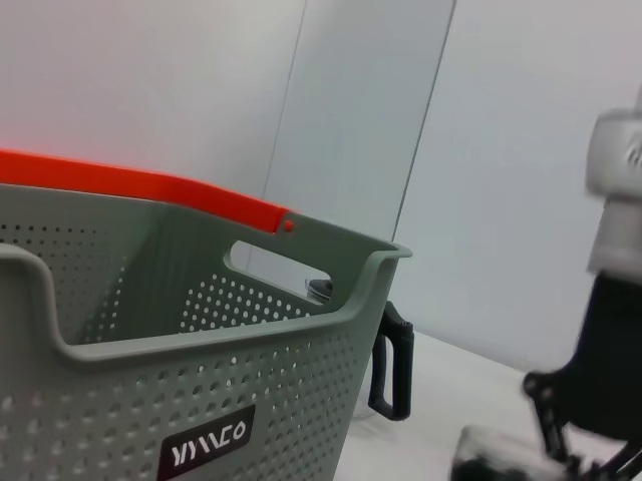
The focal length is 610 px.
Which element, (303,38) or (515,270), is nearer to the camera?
(303,38)

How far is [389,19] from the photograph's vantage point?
0.793 meters

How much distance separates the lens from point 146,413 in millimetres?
246

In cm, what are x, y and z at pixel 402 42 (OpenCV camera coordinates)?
(12.0, -27.6, 83.9)

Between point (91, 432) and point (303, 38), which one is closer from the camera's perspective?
point (91, 432)

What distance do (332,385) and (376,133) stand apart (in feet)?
1.783

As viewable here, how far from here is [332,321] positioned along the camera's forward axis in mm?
328

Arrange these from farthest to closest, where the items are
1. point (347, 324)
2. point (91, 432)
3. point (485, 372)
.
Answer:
point (485, 372) → point (347, 324) → point (91, 432)

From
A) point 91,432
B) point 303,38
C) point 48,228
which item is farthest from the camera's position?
point 303,38

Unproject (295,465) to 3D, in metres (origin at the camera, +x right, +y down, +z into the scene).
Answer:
(-0.011, 0.129, 0.357)

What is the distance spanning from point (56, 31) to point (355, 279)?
0.275 metres

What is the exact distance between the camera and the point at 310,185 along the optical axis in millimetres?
753

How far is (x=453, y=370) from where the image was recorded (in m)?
0.834

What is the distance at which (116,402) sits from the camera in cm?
23.3

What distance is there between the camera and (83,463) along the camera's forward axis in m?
0.230

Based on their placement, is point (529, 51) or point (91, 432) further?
point (529, 51)

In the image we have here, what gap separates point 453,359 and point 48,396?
743 millimetres

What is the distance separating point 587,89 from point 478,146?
0.166 metres

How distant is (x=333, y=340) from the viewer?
1.154 feet

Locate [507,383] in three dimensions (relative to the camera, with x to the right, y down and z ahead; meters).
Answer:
(0.260, 0.189, 0.834)

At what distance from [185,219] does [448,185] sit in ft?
1.820

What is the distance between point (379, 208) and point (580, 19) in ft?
1.268

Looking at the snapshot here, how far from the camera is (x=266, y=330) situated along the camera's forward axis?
0.282 m
